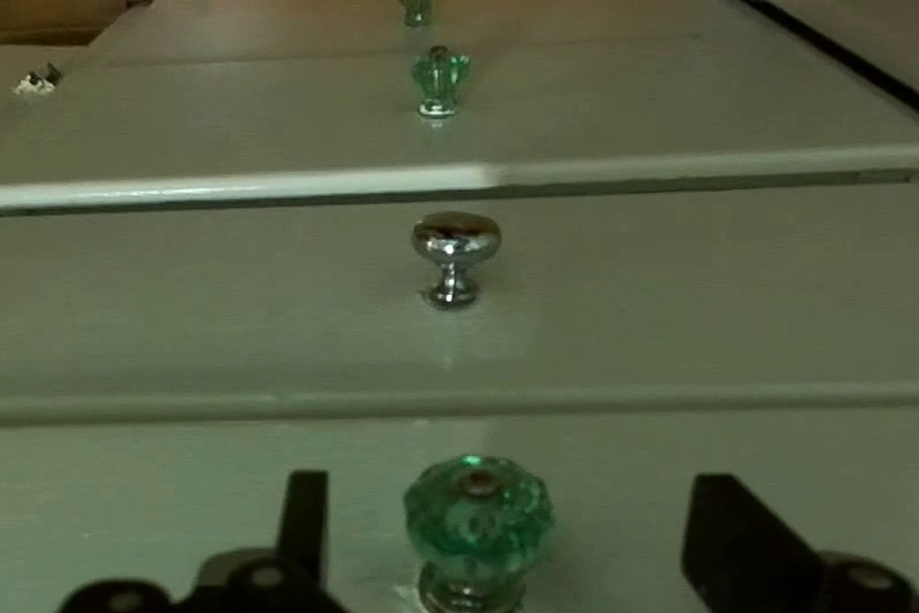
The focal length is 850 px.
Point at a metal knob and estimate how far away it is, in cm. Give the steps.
Location: (457, 236)
Edges: (456, 213), (456, 309)
Size in the image = 309 - 213 = 96 px
Real size ≈ 3.3 cm
Depth = focal length · real size / size in the image = 850 · 3.3 / 96 = 29.2 cm
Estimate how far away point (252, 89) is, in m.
0.505
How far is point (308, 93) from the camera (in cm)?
49.4
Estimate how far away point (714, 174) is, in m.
0.381
